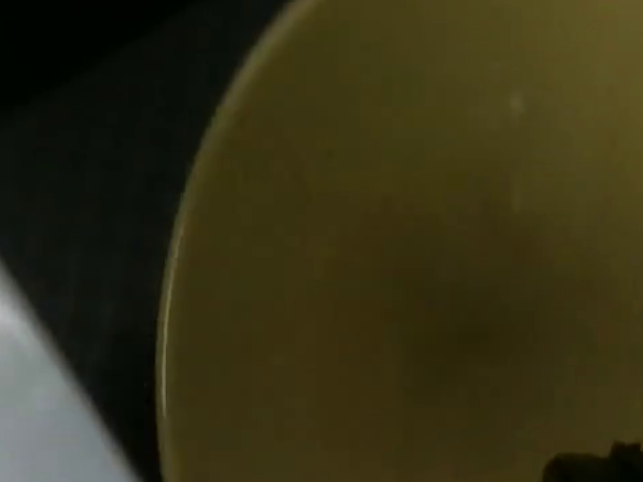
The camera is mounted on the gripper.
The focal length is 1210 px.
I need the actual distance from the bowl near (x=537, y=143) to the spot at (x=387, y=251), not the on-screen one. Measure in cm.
4.7 cm
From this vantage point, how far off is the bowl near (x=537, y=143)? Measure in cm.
30.0 cm
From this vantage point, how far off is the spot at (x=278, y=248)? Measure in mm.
254 mm
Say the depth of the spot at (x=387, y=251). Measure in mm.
284 mm
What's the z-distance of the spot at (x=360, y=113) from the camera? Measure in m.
0.268 m
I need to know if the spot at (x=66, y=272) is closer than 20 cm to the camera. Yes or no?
No
